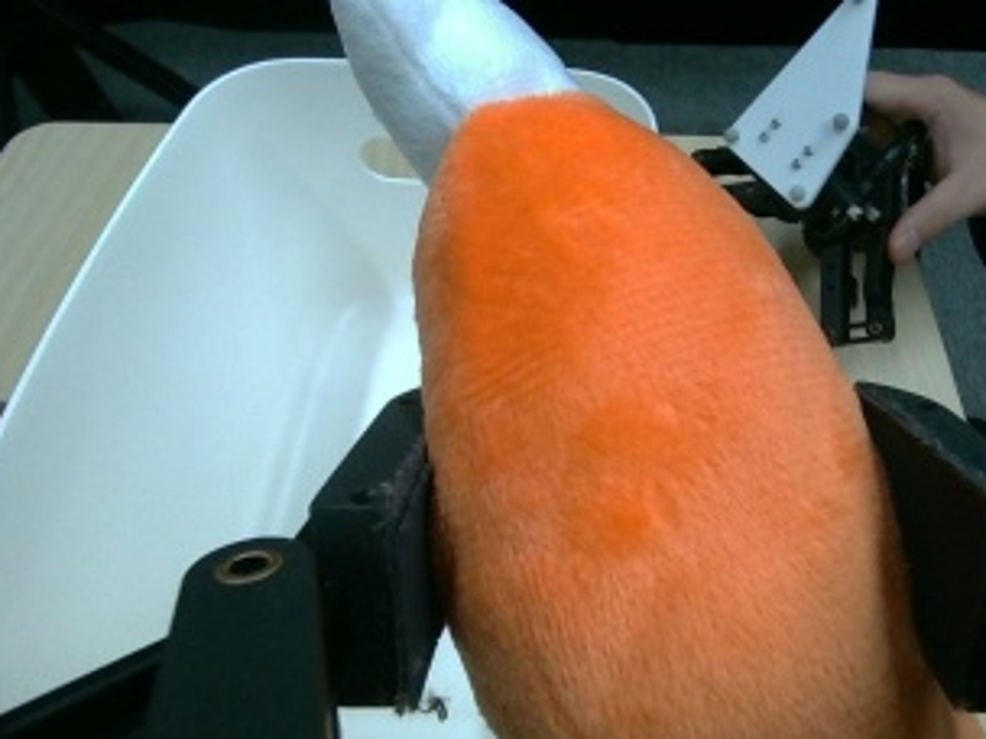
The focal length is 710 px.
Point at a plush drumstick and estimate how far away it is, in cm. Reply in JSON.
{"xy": [637, 471], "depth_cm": 7.0}
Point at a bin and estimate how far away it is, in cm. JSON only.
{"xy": [186, 374], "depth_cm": 27.7}
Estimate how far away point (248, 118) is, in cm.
28.9
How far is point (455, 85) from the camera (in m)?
0.093
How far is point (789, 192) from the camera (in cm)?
29.9
